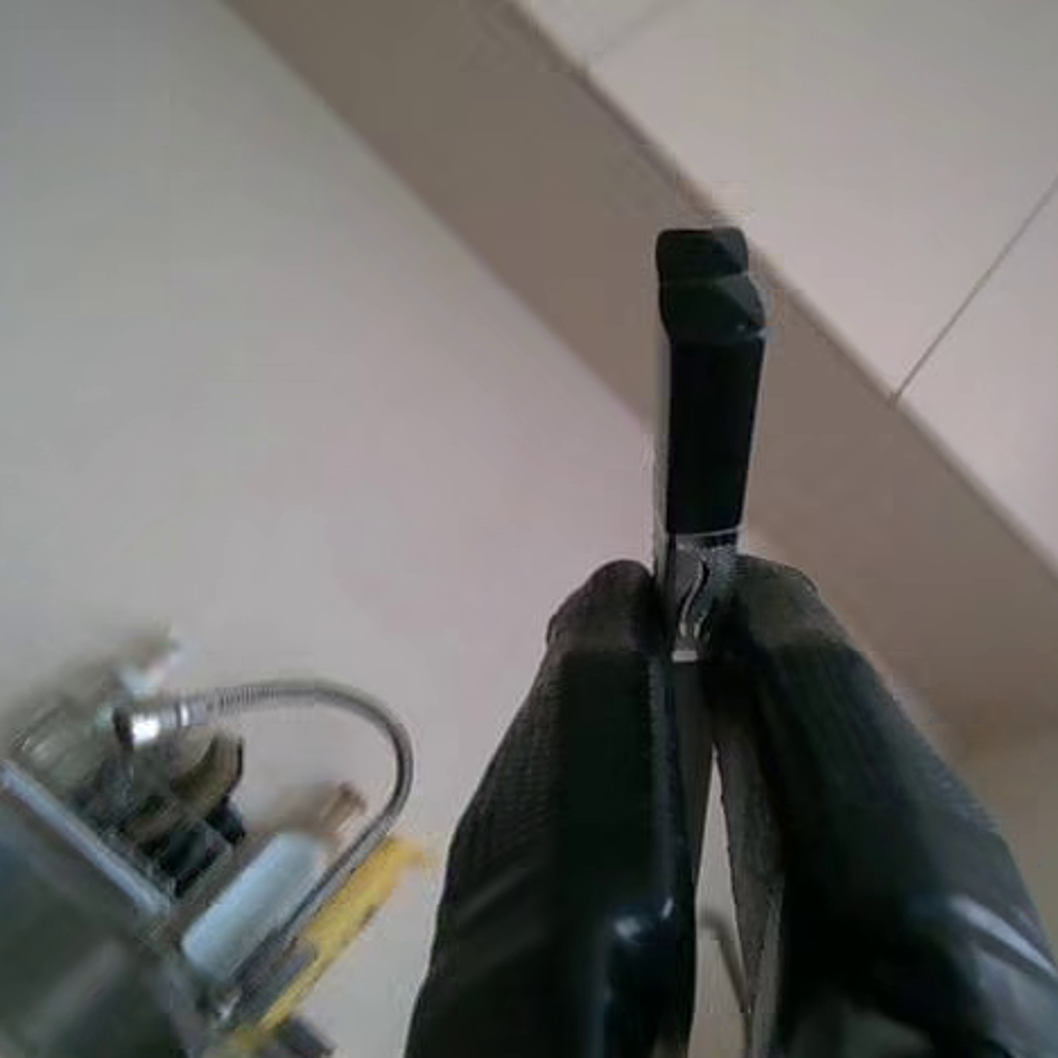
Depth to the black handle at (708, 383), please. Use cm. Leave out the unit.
7.6
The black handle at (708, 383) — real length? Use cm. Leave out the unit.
2.8
